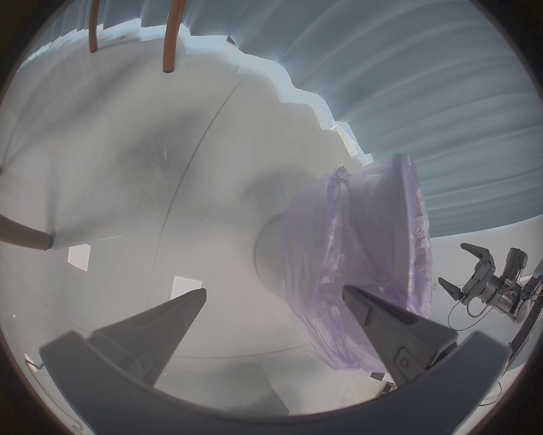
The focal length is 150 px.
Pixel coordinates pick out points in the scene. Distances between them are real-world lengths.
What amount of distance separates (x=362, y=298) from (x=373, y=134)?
2.325 ft

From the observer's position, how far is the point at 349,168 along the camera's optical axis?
536mm

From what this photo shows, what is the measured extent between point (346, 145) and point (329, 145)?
0.15 metres

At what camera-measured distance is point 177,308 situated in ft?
0.20

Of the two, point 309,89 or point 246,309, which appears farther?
point 309,89

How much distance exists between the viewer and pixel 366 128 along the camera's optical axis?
0.51 metres

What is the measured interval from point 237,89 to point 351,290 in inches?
17.94

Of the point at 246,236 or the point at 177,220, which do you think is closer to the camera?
the point at 177,220

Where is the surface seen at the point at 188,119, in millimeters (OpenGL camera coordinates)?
(-162, 191, -229)

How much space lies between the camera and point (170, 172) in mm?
208

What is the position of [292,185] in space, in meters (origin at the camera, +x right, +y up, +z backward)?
(0.049, 0.077, -0.346)

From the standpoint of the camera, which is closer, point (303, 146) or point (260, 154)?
point (260, 154)

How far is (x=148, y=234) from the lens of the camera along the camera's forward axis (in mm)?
181

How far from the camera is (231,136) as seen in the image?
275 millimetres

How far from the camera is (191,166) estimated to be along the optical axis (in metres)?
0.23

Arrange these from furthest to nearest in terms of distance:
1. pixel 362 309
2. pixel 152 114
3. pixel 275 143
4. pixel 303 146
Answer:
1. pixel 303 146
2. pixel 275 143
3. pixel 152 114
4. pixel 362 309

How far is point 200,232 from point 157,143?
175mm

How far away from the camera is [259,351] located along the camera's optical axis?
0.24 m

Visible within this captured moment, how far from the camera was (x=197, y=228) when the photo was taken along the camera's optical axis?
223mm

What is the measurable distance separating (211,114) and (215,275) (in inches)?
12.37

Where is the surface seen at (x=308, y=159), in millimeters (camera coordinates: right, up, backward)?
(107, 167, -398)

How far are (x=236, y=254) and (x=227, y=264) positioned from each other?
2.3 cm

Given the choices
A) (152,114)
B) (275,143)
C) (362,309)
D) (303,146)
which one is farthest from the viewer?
(303,146)
